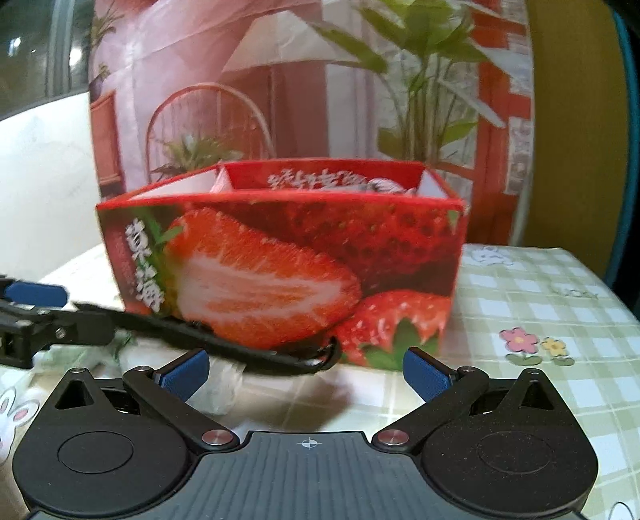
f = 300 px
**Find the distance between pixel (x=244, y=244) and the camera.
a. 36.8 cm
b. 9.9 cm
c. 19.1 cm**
c. 19.1 cm

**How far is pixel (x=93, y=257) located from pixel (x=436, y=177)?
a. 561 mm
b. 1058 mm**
a. 561 mm

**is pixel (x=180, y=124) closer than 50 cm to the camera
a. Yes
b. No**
b. No

